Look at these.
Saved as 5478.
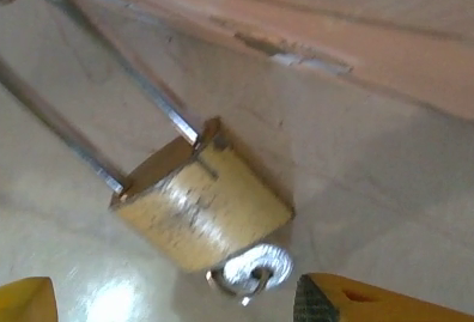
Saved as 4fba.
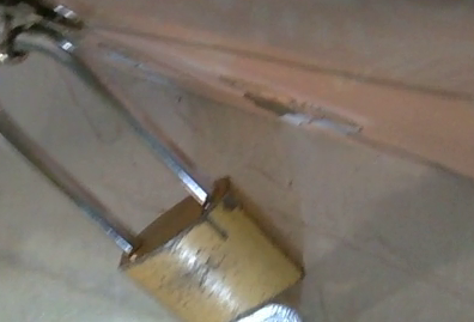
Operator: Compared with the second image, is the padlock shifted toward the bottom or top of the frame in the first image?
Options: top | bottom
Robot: top
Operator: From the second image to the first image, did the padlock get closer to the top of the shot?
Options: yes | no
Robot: yes
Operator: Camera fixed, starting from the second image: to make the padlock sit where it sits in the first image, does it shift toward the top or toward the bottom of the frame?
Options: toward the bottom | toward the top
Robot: toward the top
